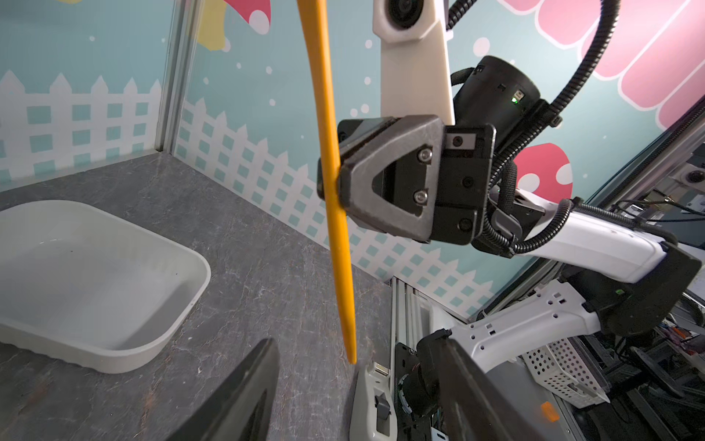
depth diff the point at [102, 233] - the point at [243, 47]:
-190 mm
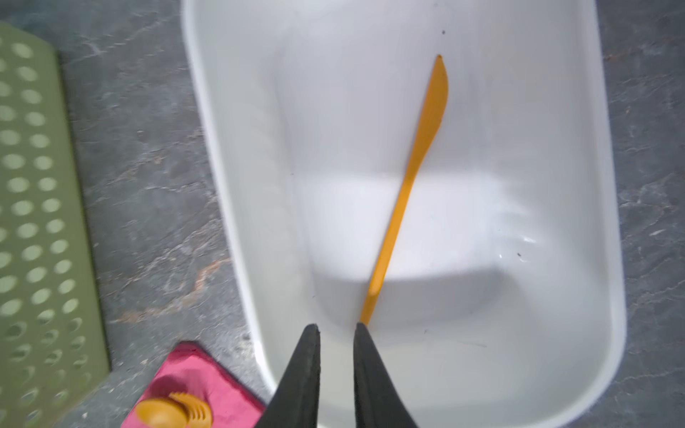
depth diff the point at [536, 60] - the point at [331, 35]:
-48 mm
